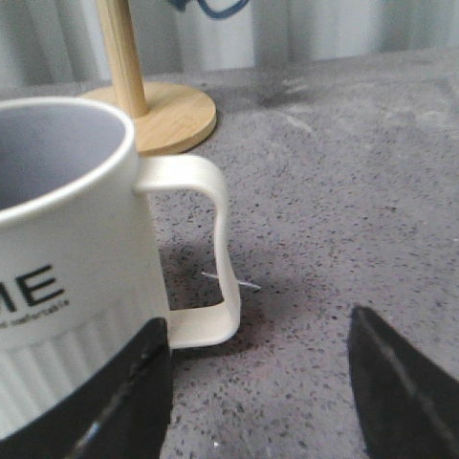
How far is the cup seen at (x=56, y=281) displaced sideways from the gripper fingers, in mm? left 54 millimetres
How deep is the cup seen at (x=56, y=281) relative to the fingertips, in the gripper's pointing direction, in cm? about 1.2 centimetres
